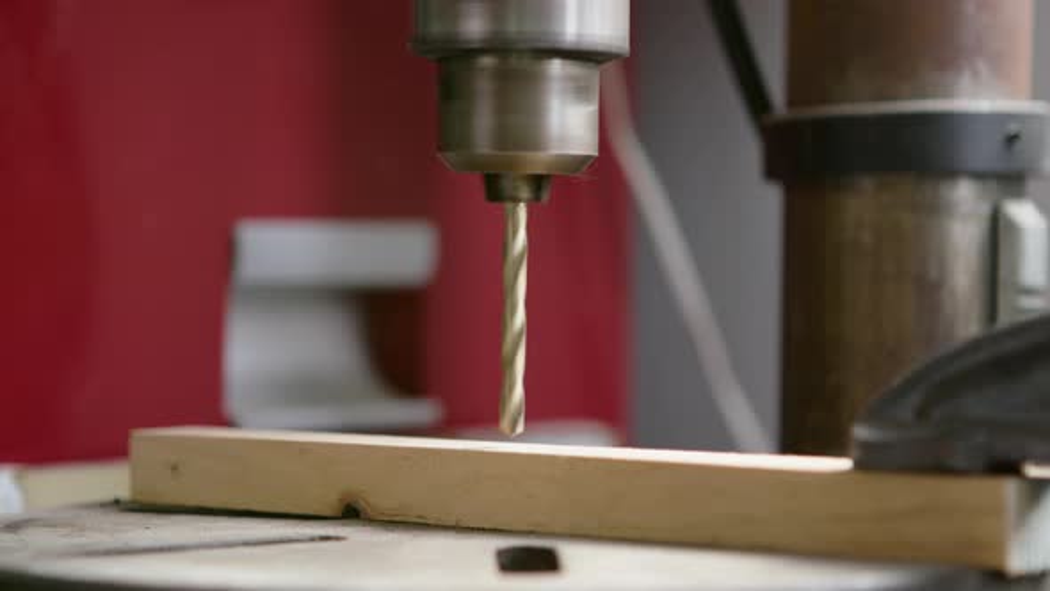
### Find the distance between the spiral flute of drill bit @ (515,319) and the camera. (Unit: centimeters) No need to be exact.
90 centimeters

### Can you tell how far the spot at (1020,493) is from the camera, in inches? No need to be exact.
33 inches

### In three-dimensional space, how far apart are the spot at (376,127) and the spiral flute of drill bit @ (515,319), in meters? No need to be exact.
0.41 meters

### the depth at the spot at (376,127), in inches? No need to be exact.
51 inches

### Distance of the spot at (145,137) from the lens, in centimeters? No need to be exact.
119 centimeters

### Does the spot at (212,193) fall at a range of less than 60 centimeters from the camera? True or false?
false

